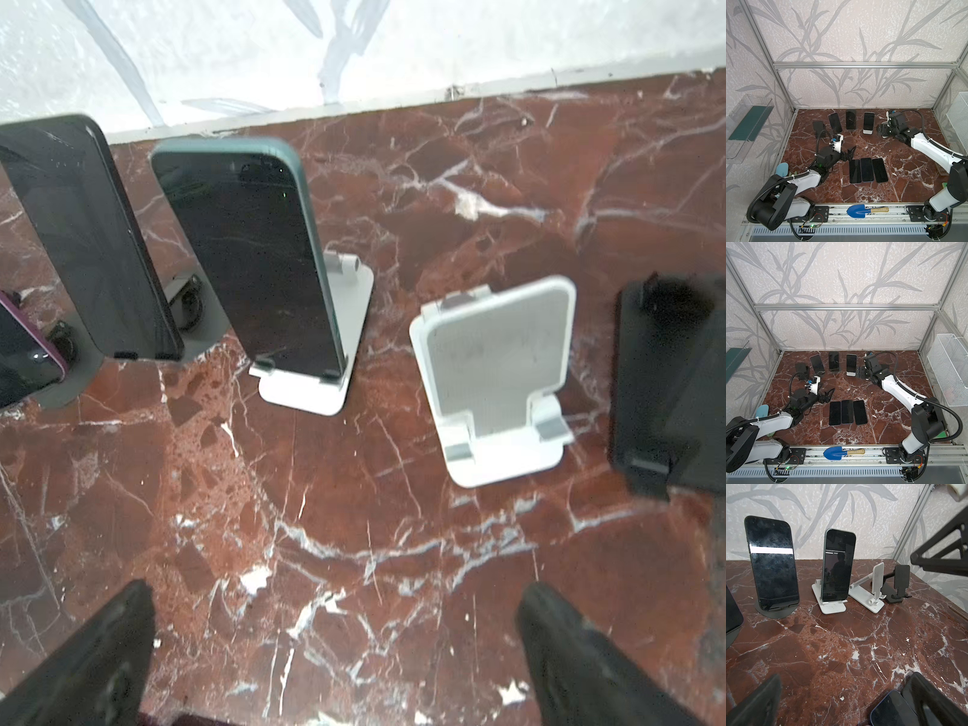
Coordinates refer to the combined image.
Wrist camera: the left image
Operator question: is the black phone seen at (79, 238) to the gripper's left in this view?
yes
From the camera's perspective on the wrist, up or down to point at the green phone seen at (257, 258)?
up
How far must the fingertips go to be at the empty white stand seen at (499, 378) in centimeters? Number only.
13.7
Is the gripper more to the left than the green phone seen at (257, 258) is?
no
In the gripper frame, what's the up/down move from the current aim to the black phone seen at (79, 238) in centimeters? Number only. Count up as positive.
4.0
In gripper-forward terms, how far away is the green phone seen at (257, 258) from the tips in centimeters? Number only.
13.9
